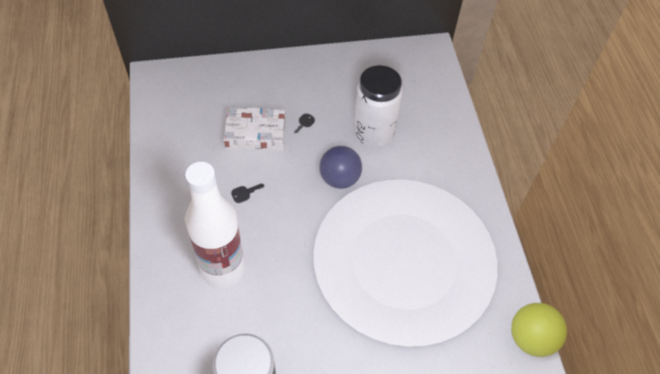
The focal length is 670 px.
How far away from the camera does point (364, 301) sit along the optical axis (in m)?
0.88

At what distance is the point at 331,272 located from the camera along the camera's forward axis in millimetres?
897

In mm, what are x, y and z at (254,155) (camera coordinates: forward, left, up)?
(1009, 113, 47)

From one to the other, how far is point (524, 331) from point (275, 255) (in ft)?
1.11

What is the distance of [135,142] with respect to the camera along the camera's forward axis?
101.5cm

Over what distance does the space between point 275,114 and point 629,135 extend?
67.0 cm

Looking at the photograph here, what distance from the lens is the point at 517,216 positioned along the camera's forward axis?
182.3 cm

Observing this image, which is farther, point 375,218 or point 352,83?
point 352,83

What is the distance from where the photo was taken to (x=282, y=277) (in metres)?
0.90

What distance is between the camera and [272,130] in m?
1.00

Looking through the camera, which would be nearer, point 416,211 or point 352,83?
point 416,211

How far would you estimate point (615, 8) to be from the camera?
7.528 feet

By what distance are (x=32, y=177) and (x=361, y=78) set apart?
127.9 centimetres

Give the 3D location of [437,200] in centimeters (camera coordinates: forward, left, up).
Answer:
(96.1, -15.4, -2.0)

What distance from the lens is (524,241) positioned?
179.4 centimetres

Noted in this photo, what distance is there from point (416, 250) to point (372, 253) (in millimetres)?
61

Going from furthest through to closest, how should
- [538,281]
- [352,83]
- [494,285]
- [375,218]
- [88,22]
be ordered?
[88,22] > [538,281] > [352,83] > [375,218] > [494,285]

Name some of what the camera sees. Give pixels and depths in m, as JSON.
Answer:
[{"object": "key", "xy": [244, 192], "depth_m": 0.968}, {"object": "box", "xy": [254, 128], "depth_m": 1.001}, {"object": "jar", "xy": [377, 105], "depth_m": 0.935}]
